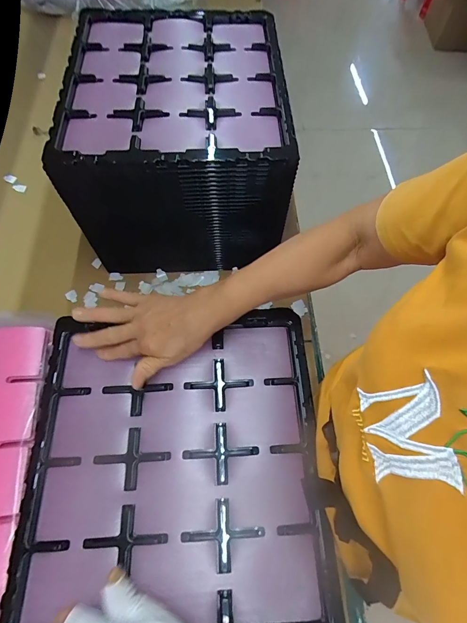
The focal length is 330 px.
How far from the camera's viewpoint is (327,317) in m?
1.324

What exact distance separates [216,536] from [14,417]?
0.286 metres

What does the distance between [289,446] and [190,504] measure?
12.9 cm

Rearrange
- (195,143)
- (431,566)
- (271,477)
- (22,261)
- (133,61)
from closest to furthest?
1. (431,566)
2. (271,477)
3. (195,143)
4. (133,61)
5. (22,261)

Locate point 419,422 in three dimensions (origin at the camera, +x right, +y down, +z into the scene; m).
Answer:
(0.120, 0.071, 0.205)

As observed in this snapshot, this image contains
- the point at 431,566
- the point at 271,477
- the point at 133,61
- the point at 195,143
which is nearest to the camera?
the point at 431,566

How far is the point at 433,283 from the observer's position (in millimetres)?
234

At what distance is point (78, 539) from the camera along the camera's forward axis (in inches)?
13.65

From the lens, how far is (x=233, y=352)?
439mm

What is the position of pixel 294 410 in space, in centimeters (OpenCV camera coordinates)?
(7.6, 12.4, 40.5)

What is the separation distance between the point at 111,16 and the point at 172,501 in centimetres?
68.3

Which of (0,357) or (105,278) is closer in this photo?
(0,357)

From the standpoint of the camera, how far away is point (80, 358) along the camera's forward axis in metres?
0.422

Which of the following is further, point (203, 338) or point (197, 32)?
point (197, 32)

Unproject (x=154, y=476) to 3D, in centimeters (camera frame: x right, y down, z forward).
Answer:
(-9.1, 19.0, 37.4)

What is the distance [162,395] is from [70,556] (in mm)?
183

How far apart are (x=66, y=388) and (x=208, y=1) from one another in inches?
39.15

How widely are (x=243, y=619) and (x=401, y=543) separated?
21.2 centimetres

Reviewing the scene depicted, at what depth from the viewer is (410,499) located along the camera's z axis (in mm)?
210

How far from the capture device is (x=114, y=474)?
37.4 centimetres

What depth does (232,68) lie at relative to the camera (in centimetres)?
48.4

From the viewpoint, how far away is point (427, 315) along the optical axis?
0.707 feet
